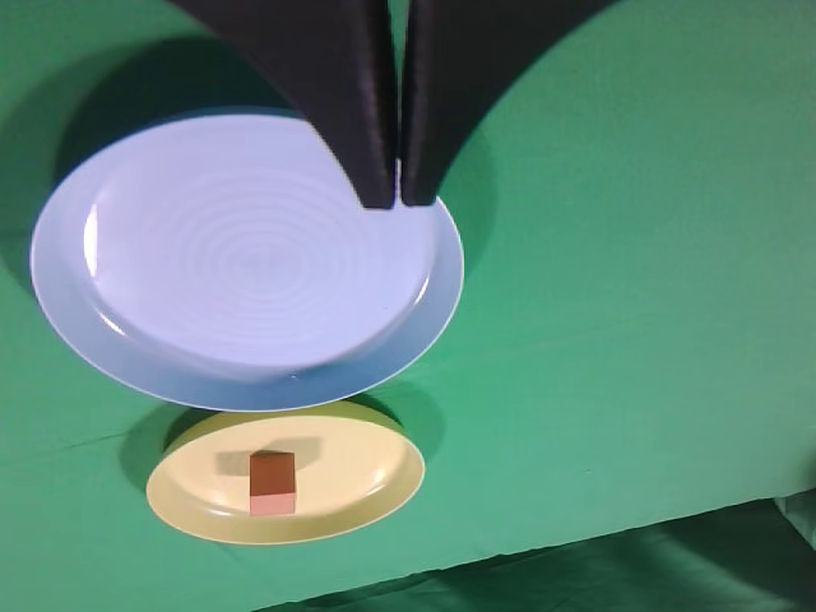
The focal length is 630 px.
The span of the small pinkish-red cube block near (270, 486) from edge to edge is 0.031 metres.
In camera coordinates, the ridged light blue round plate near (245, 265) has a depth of 0.317 metres.
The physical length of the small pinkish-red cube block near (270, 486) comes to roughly 0.047 metres.
